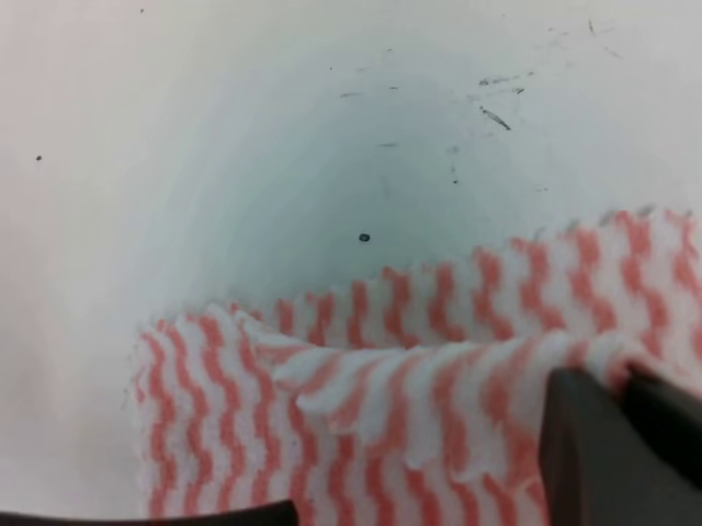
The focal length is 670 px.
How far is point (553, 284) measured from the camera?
202 millimetres

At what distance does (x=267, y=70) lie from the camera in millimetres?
270

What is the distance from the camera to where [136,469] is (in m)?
0.238

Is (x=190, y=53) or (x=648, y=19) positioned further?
(x=190, y=53)

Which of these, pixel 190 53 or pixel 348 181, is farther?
pixel 190 53

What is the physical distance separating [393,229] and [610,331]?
7.6 cm

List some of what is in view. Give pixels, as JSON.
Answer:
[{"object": "rumpled towel", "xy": [362, 427]}]

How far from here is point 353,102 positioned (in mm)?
250

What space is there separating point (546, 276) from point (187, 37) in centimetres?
18.9

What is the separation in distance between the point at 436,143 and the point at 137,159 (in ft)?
0.424

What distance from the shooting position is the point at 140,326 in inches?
10.09

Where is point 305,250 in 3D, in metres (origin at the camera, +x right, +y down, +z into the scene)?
(-0.012, -0.011, 0.239)

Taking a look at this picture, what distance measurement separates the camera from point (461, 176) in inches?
8.83

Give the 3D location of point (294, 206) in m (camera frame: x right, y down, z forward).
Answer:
(-0.016, -0.028, 0.246)

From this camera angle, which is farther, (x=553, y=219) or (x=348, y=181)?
(x=348, y=181)

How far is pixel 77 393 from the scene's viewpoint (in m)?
0.258

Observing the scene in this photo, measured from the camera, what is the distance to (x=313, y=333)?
0.228 metres

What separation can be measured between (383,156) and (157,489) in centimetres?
14.1
